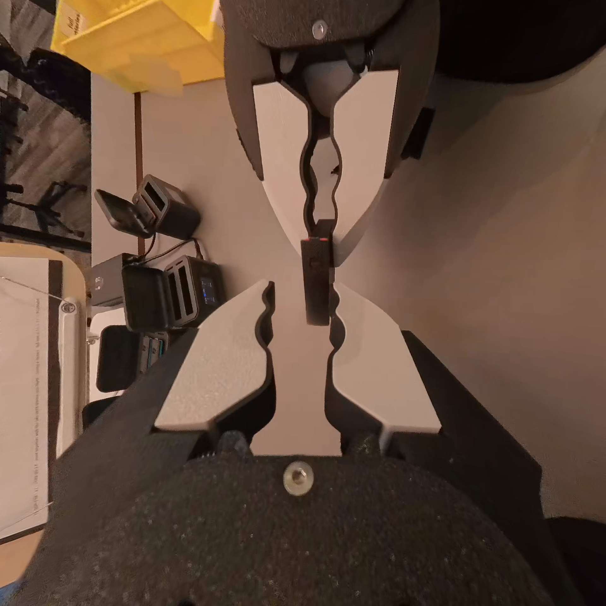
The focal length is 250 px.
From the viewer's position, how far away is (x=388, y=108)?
112mm

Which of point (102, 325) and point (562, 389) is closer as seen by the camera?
point (562, 389)

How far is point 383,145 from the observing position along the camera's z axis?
0.387 ft

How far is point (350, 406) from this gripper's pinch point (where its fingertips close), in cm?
8.6

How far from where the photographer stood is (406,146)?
0.220 meters

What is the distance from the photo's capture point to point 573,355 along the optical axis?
16.6 centimetres

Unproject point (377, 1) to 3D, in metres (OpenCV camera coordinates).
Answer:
(0.028, -0.113, 0.095)

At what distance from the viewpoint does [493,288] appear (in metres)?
0.189

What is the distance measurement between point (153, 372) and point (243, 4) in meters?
0.147

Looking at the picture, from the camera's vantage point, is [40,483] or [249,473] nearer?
[249,473]

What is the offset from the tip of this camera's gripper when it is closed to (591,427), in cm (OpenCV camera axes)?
(18.3, 8.8, 1.7)

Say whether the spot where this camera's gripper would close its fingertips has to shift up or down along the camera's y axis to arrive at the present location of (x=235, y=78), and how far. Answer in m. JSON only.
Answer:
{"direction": "up", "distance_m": 0.096}

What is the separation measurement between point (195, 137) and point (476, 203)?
1.211 ft

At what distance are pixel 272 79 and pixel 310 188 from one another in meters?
0.050

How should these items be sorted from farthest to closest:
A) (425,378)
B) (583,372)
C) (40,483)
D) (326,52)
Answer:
(40,483)
(583,372)
(326,52)
(425,378)

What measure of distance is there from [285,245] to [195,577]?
0.863ft

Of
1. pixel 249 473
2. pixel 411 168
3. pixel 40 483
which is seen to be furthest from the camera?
pixel 40 483

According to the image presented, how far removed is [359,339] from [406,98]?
10.5 cm

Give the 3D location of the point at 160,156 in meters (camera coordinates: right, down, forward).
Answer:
(-0.226, -0.231, 0.402)

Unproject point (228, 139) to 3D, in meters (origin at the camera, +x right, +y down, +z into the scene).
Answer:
(-0.097, -0.214, 0.331)

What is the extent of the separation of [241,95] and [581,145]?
22.1 cm

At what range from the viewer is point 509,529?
47 mm

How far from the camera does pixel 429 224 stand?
0.212 metres

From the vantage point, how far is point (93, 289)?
16.87 inches

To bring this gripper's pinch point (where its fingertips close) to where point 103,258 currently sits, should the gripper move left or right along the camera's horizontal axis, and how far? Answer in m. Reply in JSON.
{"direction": "left", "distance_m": 0.369}

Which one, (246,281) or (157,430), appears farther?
(246,281)

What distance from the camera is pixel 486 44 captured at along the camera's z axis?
0.188 meters
